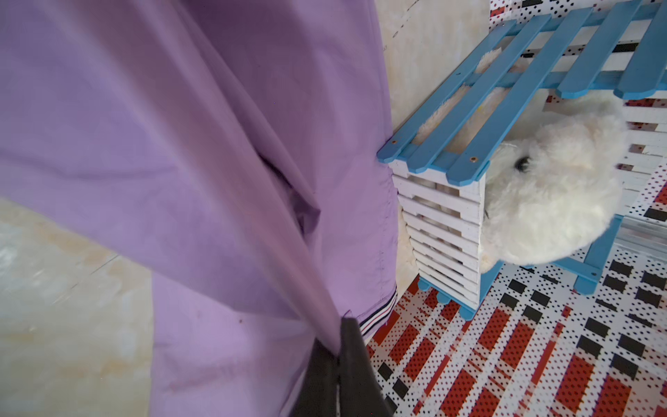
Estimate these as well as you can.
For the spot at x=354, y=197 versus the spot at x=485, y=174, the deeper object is the spot at x=354, y=197.
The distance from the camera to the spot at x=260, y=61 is 5.9 inches.
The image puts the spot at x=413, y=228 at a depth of 13.6 inches.
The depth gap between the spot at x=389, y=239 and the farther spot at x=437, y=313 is 5.0 inches.
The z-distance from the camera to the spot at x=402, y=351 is 16.7 inches.
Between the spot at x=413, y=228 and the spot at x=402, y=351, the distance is 9.0 inches.
